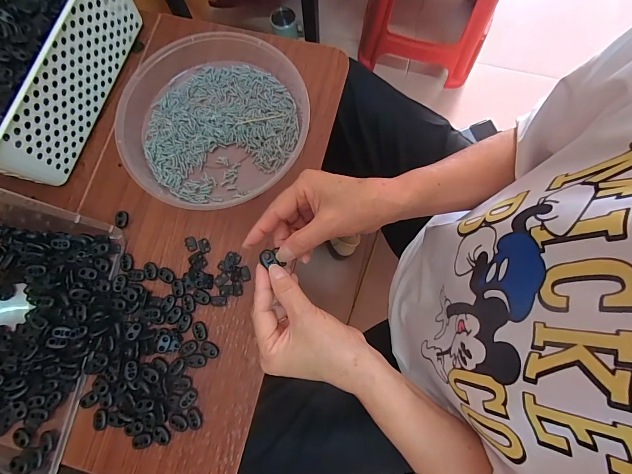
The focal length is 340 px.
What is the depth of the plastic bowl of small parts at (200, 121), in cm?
42.9
